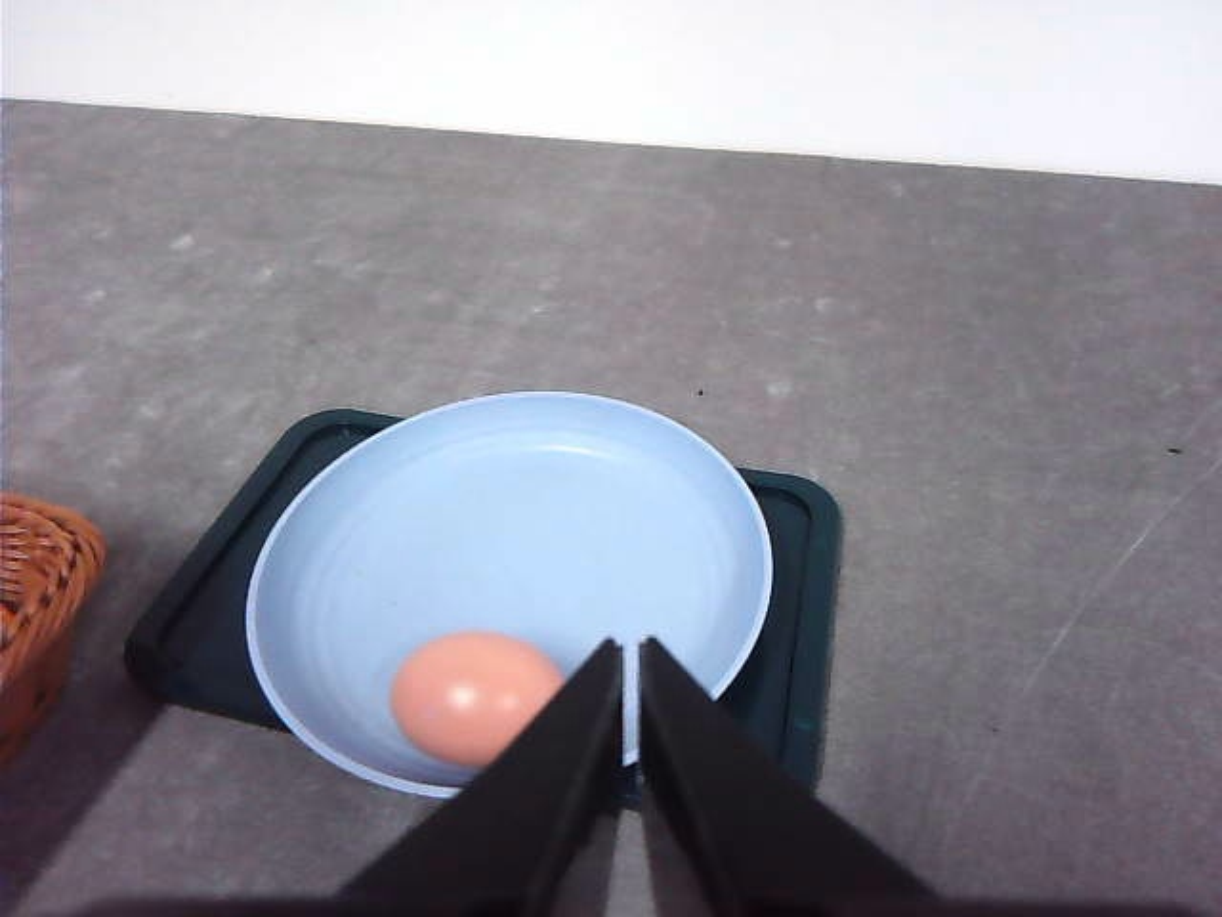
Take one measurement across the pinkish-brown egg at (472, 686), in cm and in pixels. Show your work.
True size ≈ 4.6 cm
Endpoints: (414, 745), (518, 641)
Apparent size = √((518 - 414)² + (745 - 641)²) = 147 px
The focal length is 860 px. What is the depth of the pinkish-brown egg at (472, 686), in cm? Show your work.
Depth = focal length · true size / apparent size = 860 · 4.6 / 147 = 26.9 cm
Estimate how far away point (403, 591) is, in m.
0.354
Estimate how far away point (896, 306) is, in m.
0.507
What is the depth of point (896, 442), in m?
0.423
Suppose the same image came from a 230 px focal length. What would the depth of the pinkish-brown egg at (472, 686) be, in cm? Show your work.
Depth = focal length · true size / apparent size = 230 · 4.6 / 147 = 7.2 cm
